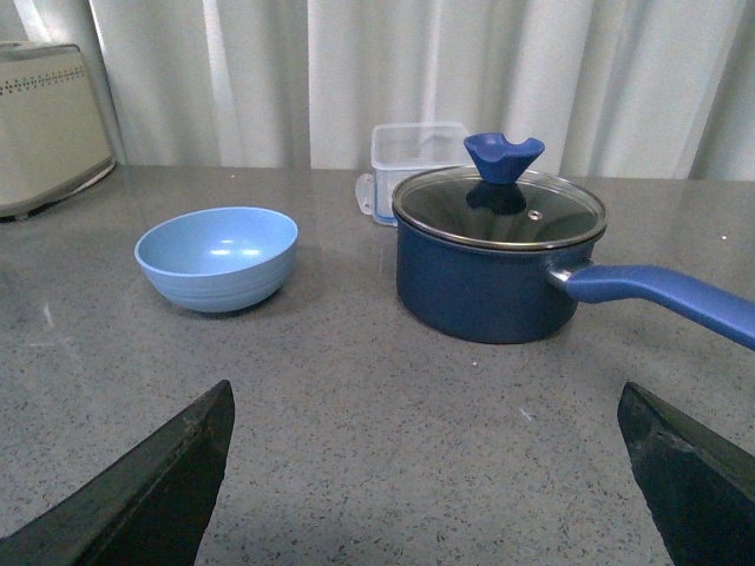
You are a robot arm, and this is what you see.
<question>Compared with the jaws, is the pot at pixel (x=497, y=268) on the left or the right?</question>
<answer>Right</answer>
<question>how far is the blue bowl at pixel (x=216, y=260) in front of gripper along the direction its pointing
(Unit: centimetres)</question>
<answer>Roughly 33.0 cm</answer>
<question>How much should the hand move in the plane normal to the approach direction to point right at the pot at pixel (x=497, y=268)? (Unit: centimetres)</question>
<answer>Right 7.3 cm; down 7.9 cm</answer>
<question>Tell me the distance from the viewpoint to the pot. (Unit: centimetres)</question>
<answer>Roughly 32.2 cm</answer>
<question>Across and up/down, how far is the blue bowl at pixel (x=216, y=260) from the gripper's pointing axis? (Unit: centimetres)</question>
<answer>Left 16.5 cm; down 13.3 cm</answer>
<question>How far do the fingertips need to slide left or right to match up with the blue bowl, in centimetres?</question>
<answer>Left 16.5 cm</answer>
